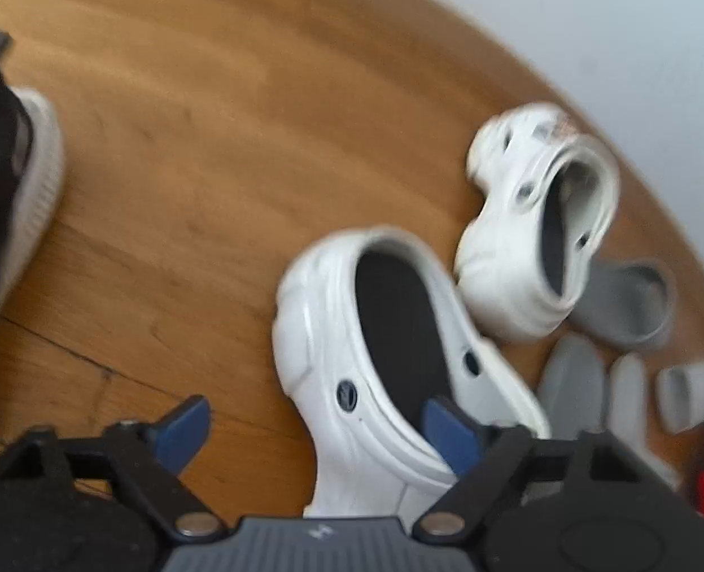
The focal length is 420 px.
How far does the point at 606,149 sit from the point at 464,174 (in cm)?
29.4

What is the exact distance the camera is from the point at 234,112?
0.818 feet

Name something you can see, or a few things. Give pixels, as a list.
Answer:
- white clog (377,361)

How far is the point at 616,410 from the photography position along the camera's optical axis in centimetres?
31.7

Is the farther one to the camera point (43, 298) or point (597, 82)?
point (597, 82)

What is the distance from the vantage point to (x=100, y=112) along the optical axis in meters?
0.21

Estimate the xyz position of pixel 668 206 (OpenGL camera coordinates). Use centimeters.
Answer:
(49.8, 12.8, -50.9)

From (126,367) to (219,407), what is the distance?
0.05 metres

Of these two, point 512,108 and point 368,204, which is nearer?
point 368,204

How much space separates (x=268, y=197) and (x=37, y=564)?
0.22 m

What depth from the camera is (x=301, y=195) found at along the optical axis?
9.93 inches

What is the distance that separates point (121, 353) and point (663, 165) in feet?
2.15

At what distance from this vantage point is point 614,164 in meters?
0.48

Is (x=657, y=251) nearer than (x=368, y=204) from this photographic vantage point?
No

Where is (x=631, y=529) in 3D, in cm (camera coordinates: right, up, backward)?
(5.0, -4.1, -5.1)

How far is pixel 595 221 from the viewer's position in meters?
0.28

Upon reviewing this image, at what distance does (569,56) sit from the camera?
0.38 metres

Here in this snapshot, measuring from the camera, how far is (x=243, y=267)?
22.2 centimetres
